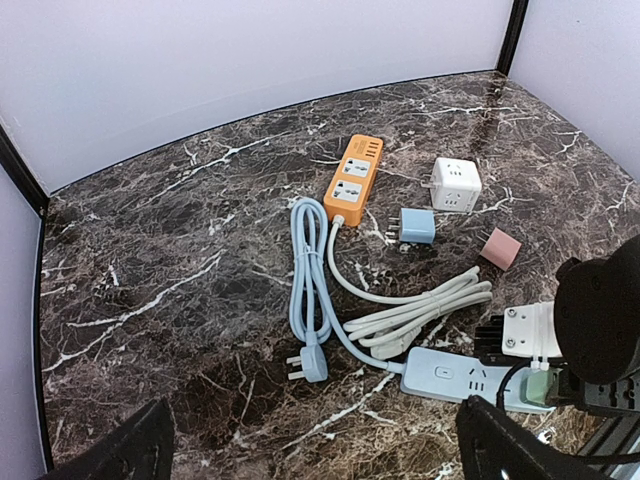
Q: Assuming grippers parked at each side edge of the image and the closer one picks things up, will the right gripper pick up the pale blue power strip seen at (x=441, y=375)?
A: Yes
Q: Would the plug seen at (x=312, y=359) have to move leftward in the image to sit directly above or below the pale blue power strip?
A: No
